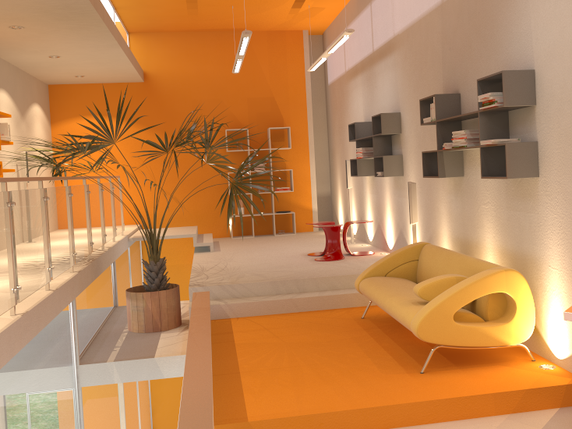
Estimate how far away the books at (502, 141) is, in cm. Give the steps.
Opposite edges: (479, 142), (519, 139)
Physical span ~ 30.6 cm
Apparent span = sqrt((519 - 479)**2 + (142 - 139)**2) = 40 px
Focal length ~ 690 px
Distance from the camera = focal length * physical span / apparent span = 690 * 30.6 / 40 = 527.9 cm
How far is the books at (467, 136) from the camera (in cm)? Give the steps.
Opposite edges: (451, 137), (479, 135)
Physical span ~ 23.9 cm
Apparent span = sqrt((479 - 451)**2 + (137 - 135)**2) = 28 px
Distance from the camera = focal length * physical span / apparent span = 690 * 23.9 / 28 = 589.0 cm
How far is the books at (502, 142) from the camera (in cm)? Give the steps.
Opposite edges: (480, 143), (519, 140)
Physical span ~ 30.1 cm
Apparent span = sqrt((519 - 480)**2 + (143 - 140)**2) = 39 px
Distance from the camera = focal length * physical span / apparent span = 690 * 30.1 / 39 = 532.5 cm
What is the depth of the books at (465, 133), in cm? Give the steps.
Opposite edges: (451, 133), (479, 133)
Physical span ~ 24.0 cm
Apparent span = 479 - 451 = 28 px
Distance from the camera = focal length * physical span / apparent span = 690 * 24.0 / 28 = 591.4 cm
